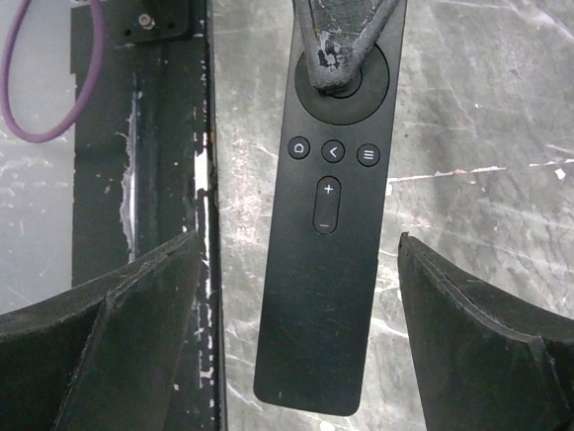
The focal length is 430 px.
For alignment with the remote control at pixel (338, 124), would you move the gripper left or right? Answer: right
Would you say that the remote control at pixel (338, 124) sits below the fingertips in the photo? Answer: No
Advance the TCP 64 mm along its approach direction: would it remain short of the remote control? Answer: No
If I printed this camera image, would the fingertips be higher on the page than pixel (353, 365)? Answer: Yes
